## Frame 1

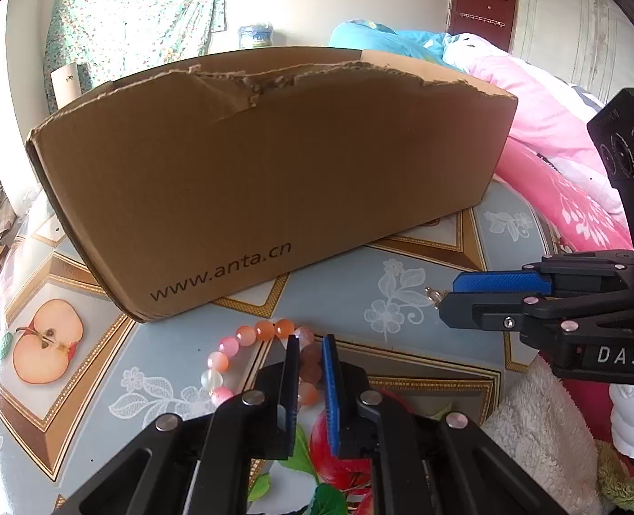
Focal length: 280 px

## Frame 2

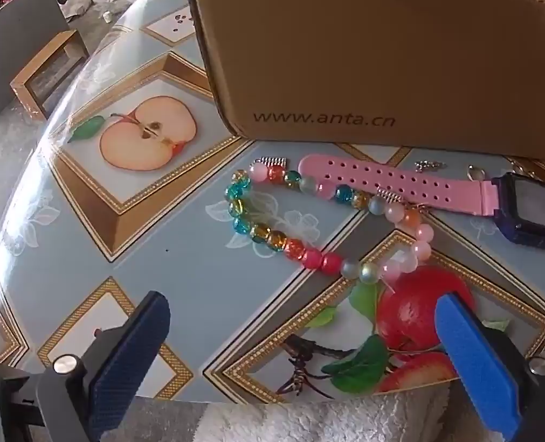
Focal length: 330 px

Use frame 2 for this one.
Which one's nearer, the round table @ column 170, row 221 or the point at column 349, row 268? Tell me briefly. the point at column 349, row 268
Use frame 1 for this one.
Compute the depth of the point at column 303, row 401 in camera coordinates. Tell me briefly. Close to 0.108 m.
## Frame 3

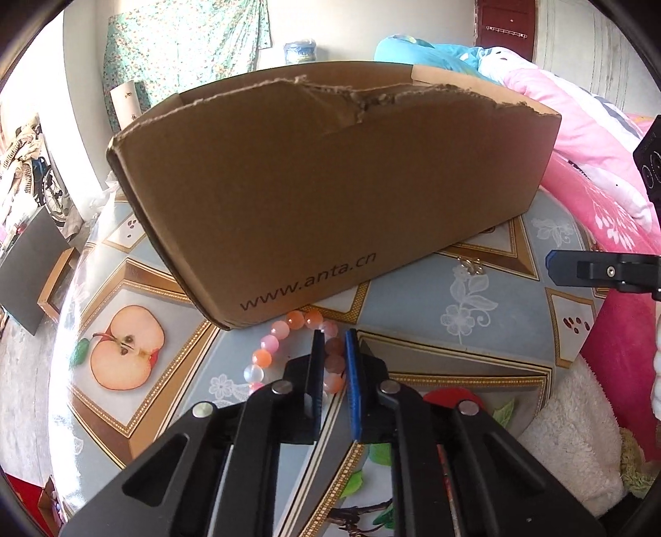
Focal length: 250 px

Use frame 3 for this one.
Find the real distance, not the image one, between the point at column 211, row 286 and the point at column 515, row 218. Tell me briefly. That's roughly 0.265 m.
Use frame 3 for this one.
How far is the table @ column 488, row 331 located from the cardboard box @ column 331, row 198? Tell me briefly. Somewhere around 0.119 m.
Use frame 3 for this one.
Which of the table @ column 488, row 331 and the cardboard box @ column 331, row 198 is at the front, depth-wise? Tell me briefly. It's the cardboard box.
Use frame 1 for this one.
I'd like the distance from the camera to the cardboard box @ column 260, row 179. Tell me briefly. The depth is 0.107 m.
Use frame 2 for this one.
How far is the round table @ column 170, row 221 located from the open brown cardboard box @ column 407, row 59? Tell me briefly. The distance is about 0.143 m.
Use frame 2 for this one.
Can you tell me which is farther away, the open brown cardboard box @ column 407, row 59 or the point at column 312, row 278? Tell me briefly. My answer is the point at column 312, row 278.
